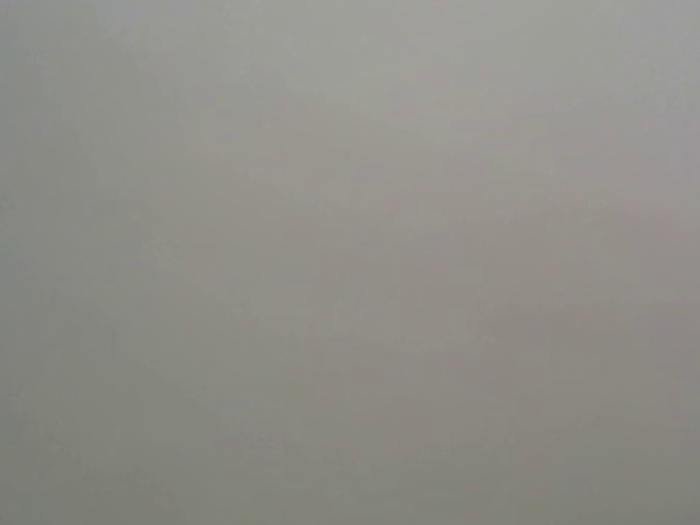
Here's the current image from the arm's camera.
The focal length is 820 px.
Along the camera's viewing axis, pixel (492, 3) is 59 cm out.
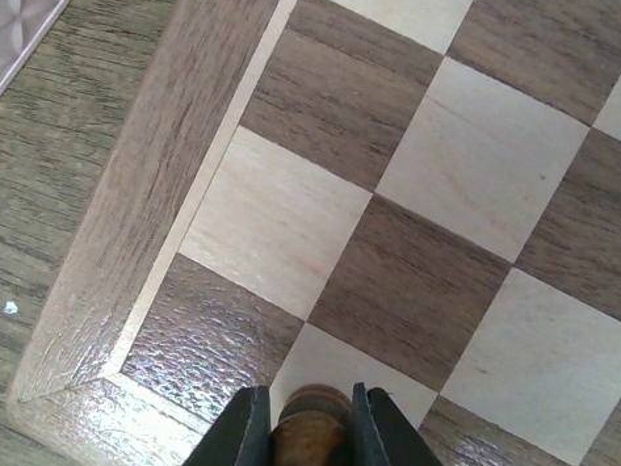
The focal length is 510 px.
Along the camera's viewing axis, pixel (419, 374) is 10 cm out.
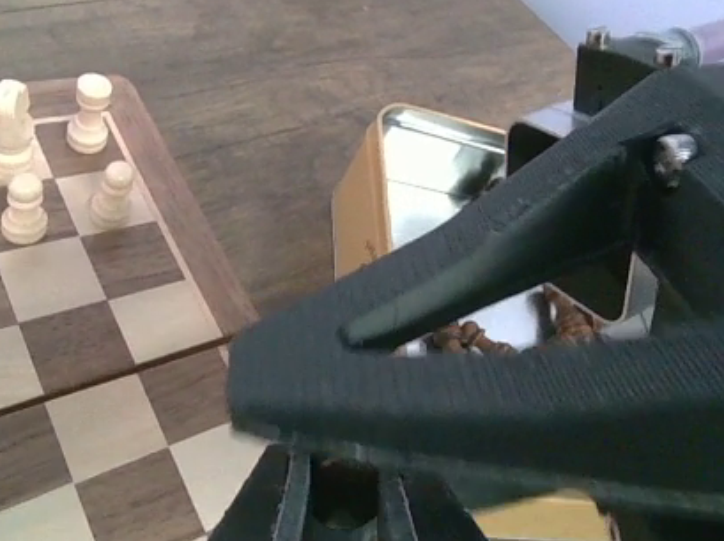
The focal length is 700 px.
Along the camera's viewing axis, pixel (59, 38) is 35 cm out.
